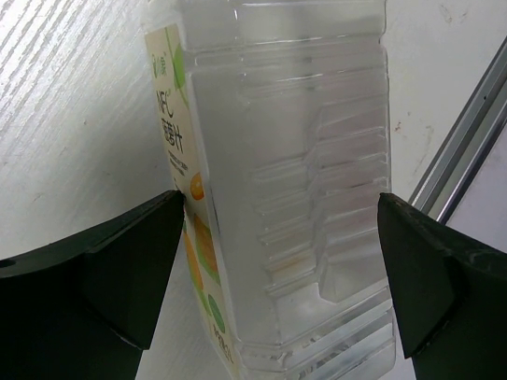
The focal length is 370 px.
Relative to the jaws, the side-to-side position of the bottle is 0.3 cm left.
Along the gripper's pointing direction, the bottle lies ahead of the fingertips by 1.6 cm.
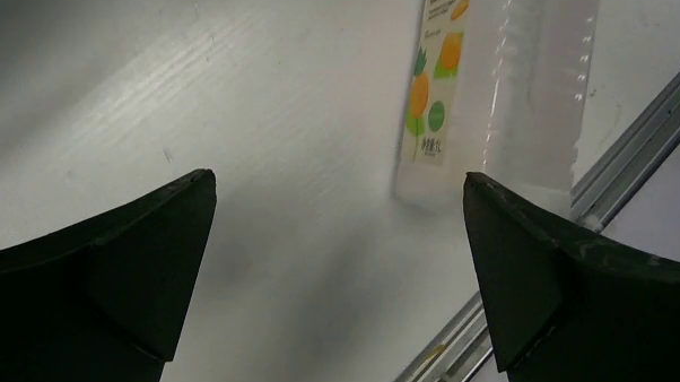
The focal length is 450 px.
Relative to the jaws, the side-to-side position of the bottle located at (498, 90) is 7.5 cm right.
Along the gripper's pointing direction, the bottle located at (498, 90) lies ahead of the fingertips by 7.0 cm.
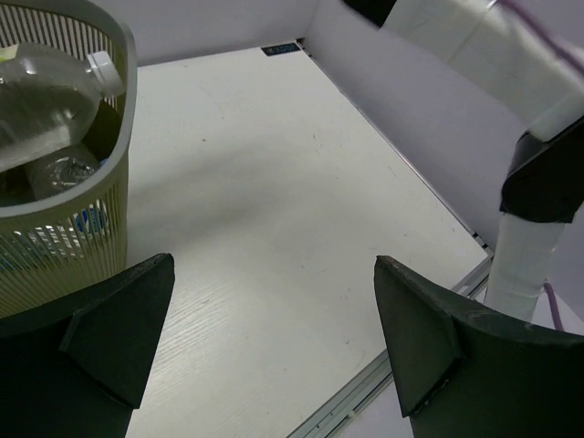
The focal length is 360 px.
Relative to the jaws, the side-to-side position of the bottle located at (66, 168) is 19.2 cm left.
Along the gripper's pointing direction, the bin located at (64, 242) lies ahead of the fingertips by 7.6 cm.
